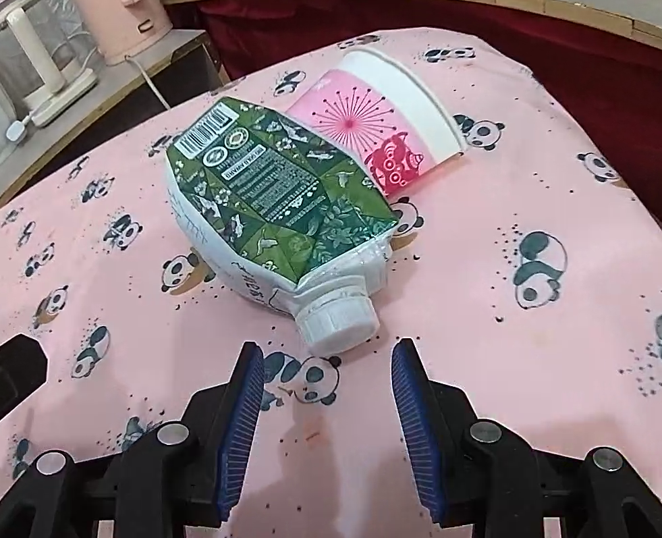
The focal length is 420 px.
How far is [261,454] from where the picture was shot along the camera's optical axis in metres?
0.141

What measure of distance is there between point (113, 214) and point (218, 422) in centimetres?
23.3

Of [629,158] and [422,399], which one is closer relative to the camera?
[422,399]

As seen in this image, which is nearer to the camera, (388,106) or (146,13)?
(388,106)

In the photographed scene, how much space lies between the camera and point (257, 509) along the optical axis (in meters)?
0.129

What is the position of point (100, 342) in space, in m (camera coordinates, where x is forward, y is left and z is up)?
(0.197, 0.122, -0.040)

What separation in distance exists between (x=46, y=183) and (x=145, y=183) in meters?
0.182

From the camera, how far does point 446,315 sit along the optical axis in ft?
0.500

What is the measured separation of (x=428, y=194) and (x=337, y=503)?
0.445ft

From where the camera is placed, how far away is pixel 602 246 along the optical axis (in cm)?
14.1

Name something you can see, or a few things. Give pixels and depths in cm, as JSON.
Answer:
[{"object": "crushed green carton", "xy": [274, 210], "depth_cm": 15.4}, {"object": "pink paper cup", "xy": [382, 122], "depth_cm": 17.3}]

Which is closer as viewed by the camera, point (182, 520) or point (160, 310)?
point (182, 520)

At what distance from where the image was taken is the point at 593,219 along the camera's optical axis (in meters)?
0.148

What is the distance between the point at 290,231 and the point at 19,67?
0.732 m

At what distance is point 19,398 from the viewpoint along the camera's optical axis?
9.9cm

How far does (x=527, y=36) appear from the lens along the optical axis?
28.4 centimetres

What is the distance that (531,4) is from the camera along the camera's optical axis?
0.244 m

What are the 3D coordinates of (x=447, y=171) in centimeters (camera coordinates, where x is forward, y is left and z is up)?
(19.1, -5.6, 4.6)
